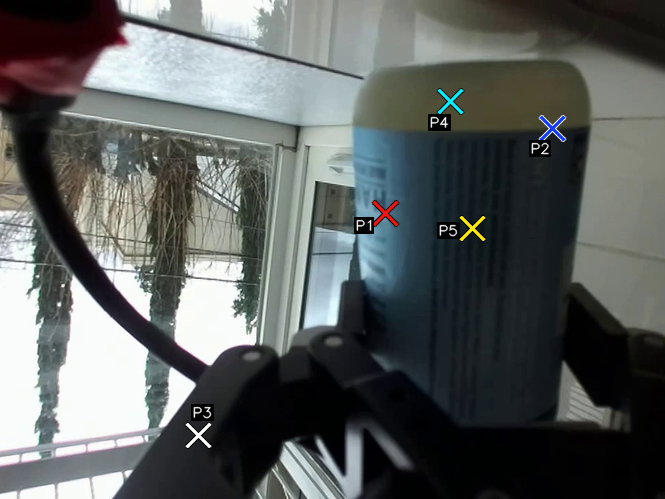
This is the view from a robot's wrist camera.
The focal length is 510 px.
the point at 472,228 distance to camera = 11.9 centimeters.
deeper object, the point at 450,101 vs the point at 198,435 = The point at 450,101.
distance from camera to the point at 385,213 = 12.9 centimeters.
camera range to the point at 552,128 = 11.5 centimeters.
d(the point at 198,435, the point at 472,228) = 7.4 centimeters.
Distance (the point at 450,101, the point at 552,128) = 2.5 centimeters.
